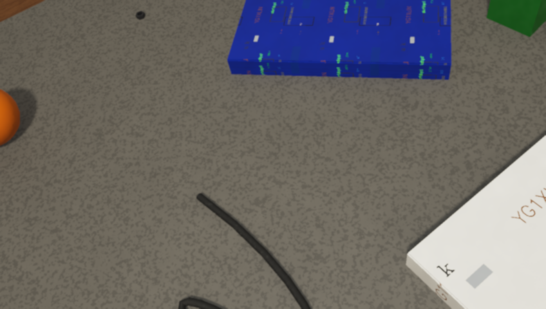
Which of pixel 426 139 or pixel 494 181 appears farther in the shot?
pixel 426 139

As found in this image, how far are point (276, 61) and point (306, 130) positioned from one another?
0.083m

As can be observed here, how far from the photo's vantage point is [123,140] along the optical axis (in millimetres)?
530

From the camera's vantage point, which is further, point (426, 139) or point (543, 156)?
point (426, 139)

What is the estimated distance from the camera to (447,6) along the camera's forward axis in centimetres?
53.8

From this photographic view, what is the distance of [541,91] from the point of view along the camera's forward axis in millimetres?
485

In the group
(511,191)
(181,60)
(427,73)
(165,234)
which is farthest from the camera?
(181,60)

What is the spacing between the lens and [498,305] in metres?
0.362

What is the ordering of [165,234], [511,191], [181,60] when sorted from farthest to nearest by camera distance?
[181,60] > [165,234] > [511,191]

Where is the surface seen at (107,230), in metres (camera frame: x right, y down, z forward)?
(-0.148, 0.068, 0.471)

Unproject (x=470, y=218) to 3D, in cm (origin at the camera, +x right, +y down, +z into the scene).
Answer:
(15.1, 4.9, 40.2)

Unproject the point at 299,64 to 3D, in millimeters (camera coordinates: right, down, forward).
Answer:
(27, -91, 529)

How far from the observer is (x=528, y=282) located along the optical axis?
36.8 centimetres

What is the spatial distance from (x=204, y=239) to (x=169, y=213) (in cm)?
4.5

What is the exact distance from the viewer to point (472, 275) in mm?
377

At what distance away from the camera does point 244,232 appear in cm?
44.1

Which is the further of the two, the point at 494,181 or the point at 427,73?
the point at 427,73

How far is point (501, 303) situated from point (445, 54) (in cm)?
24.2

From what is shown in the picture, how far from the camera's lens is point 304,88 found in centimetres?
53.2

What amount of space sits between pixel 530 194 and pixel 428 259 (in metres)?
0.097

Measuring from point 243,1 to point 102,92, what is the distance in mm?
196

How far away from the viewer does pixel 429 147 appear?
1.538 feet

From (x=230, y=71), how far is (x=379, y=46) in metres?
0.155
